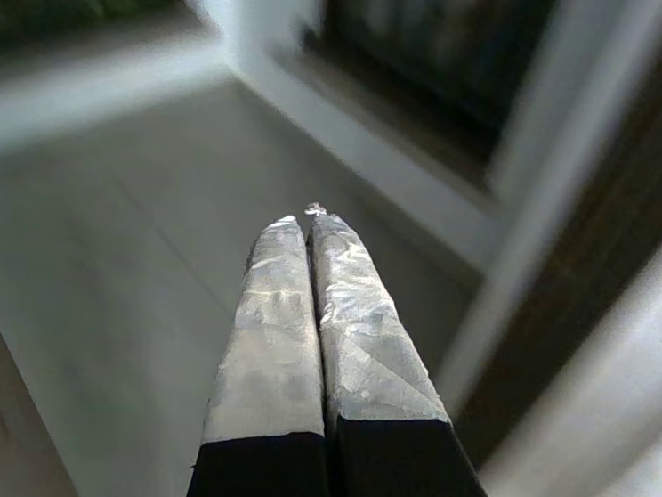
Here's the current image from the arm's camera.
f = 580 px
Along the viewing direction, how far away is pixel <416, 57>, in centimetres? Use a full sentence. The z-distance from the camera to pixel <416, 57> is 153.1 centimetres.
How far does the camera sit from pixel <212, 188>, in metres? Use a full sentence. From the lens, pixel <212, 188> is about 1.689 metres away.
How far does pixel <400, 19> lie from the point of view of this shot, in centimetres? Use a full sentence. Pixel <400, 19> lies at roughly 151.0 centimetres from the camera.
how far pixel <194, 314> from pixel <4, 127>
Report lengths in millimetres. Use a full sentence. distance from pixel <194, 314> to pixel <4, 127> is roughly 898 millimetres
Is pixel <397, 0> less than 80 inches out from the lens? yes
